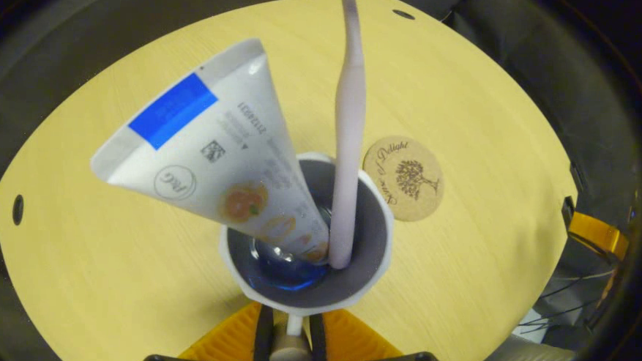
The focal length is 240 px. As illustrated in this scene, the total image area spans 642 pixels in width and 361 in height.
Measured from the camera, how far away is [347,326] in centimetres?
9.1

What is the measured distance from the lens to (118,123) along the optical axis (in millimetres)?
199

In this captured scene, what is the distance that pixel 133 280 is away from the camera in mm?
148

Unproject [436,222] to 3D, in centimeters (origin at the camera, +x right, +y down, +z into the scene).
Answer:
(11.9, 4.5, 21.1)

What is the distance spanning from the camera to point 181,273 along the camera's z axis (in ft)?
0.530

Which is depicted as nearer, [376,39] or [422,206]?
[422,206]

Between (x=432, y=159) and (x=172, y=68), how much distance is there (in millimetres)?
348

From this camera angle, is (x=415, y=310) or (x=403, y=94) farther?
(x=403, y=94)

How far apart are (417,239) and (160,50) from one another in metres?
0.453

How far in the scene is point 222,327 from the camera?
0.266ft

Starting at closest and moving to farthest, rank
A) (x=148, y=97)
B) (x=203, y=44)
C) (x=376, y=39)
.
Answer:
(x=148, y=97)
(x=203, y=44)
(x=376, y=39)

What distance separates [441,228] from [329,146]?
0.147 m

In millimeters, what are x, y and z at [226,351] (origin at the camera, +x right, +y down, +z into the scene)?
(-35, 77, 63)

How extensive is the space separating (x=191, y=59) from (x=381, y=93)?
25.2 centimetres

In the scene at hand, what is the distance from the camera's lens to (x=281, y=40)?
0.877 ft

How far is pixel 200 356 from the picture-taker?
2.17 inches

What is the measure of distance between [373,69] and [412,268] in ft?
0.865

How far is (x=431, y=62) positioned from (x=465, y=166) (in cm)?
20.2

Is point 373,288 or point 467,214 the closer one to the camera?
point 373,288

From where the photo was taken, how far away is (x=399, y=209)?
0.209 m

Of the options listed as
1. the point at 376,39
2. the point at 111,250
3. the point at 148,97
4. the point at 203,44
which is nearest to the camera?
the point at 111,250

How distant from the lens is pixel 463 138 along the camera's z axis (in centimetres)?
25.3

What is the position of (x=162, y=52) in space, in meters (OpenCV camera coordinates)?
(-0.228, -0.239, 0.245)
